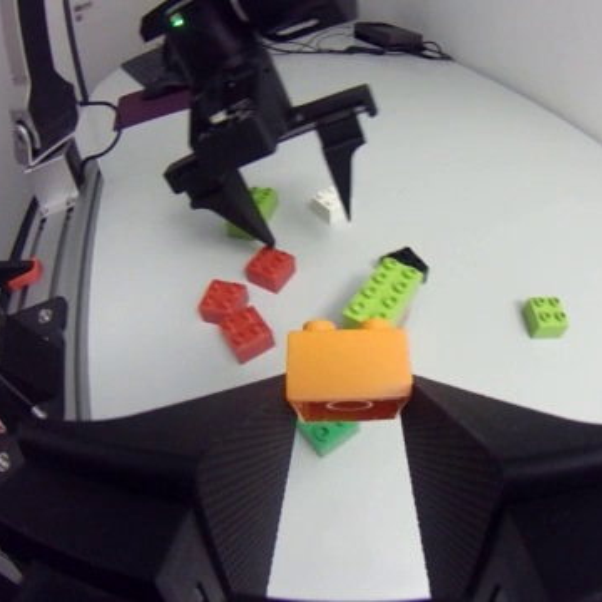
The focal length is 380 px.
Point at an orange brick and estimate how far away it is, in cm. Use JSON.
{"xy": [348, 382], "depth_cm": 9.5}
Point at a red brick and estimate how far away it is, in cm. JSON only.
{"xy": [244, 328], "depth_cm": 27.0}
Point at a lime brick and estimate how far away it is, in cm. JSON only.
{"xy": [542, 311], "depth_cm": 29.2}
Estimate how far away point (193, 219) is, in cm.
38.4
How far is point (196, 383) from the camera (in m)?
0.26
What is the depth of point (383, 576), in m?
0.17
